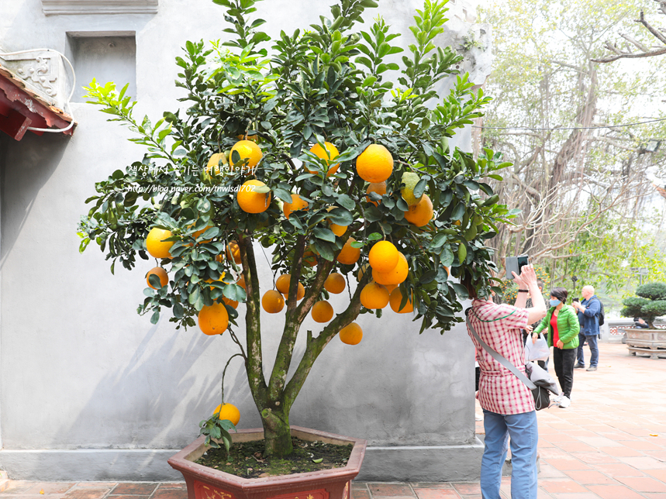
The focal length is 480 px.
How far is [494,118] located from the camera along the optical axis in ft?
51.4

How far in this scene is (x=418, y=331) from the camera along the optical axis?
4121mm

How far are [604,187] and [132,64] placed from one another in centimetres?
1445

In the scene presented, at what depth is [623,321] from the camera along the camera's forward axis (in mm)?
18001

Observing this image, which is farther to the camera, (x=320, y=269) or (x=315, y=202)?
(x=320, y=269)

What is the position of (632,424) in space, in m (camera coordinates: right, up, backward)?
(3.64, -2.13, -6.00)

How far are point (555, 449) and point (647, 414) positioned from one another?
2.55 m

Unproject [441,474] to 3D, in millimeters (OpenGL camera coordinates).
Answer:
(896, -1865, -4029)

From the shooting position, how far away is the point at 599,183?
588 inches

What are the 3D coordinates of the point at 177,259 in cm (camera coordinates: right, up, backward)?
(-66, -4, -204)

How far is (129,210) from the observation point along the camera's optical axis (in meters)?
2.55

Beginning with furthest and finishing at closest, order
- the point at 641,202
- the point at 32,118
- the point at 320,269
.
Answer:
the point at 641,202 → the point at 32,118 → the point at 320,269

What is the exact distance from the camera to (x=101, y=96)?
2311 millimetres

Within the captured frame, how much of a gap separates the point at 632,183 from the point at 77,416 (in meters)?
15.4

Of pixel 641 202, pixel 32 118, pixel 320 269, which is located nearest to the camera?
pixel 320 269

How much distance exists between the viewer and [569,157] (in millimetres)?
14475

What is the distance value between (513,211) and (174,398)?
3.10 metres

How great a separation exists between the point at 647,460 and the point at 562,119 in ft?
41.9

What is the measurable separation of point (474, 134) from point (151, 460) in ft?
42.1

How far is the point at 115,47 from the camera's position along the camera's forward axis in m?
4.24

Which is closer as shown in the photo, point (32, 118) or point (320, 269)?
point (320, 269)

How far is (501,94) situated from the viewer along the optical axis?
1566 cm

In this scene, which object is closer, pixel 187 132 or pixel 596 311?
pixel 187 132
